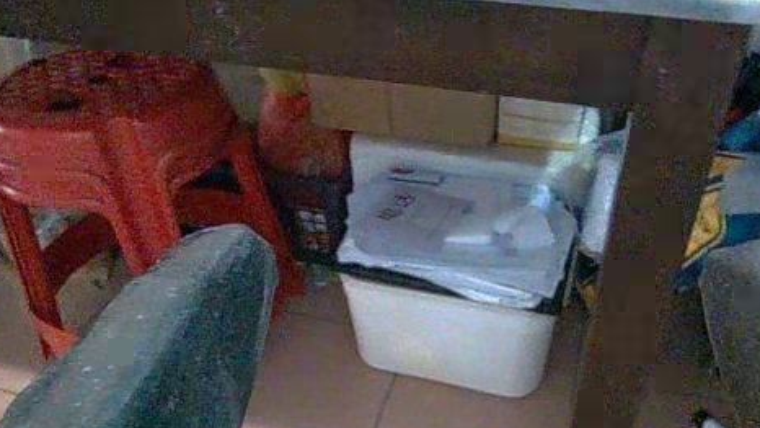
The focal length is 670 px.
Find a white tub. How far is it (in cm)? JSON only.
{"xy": [467, 343], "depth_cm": 94.6}
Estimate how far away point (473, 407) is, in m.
0.996
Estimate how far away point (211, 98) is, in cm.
87.4
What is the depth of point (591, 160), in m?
0.990
